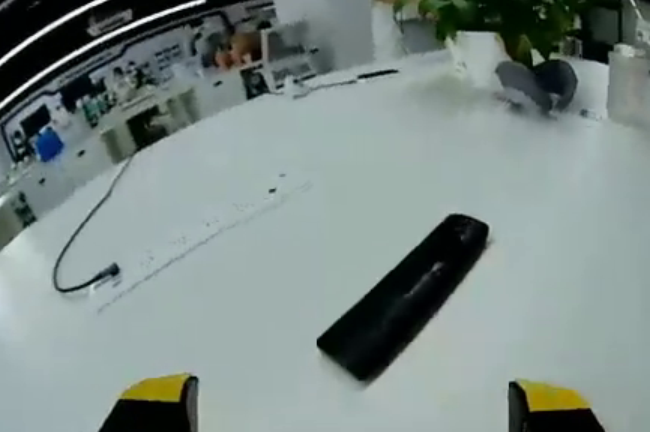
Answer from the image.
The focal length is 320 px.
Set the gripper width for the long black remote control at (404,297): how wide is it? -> roughly 4.1 cm
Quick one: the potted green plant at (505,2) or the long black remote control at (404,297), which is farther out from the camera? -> The potted green plant is the more distant one.
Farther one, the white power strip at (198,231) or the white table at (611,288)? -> The farther one is the white power strip.
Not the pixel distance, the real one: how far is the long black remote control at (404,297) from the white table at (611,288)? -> Straight line: 15.6 cm.
